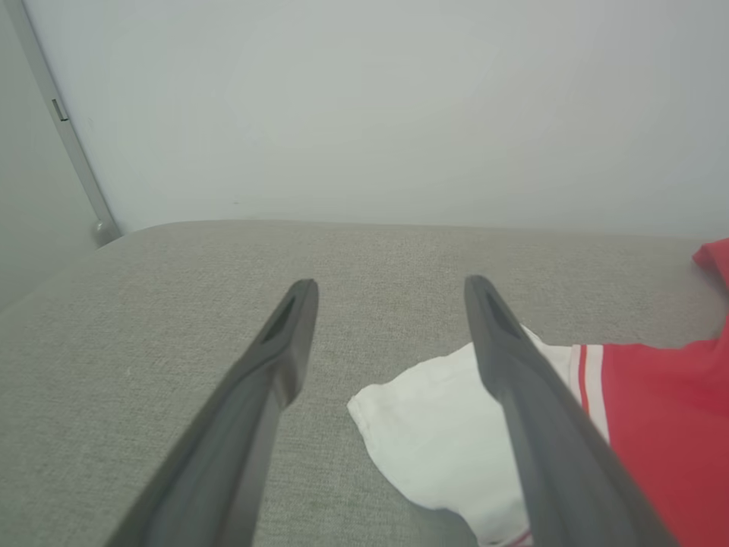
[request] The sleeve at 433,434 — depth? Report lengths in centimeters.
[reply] About 20.4 centimetres.
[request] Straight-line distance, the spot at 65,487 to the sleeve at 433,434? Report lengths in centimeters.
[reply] About 19.6 centimetres.
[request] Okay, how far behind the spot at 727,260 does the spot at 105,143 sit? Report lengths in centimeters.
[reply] About 43.4 centimetres.
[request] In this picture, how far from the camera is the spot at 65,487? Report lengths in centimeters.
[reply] About 20.6 centimetres.
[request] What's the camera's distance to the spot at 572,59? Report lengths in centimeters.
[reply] About 47.5 centimetres.
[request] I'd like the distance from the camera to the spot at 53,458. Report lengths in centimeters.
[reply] About 22.1 centimetres.
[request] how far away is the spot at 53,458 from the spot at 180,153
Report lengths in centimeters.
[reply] About 59.2 centimetres.
